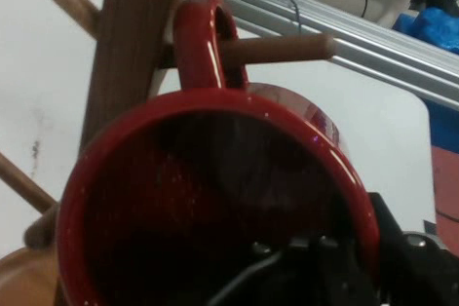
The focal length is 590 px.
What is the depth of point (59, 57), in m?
0.60
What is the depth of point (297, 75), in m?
0.69
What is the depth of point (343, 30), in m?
0.88
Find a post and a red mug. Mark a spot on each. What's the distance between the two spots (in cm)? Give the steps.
Post: pixel (134, 30), depth ≈ 19.5 cm
Red mug: pixel (198, 207), depth ≈ 20.9 cm
Gap across the image ≈ 6.4 cm
Depth gap = 20.9 - 19.5 = 1.4 cm
Straight-line distance = √(gap across the image² + depth gap²) = √(6.4² + 1.4²) = 6.6 cm
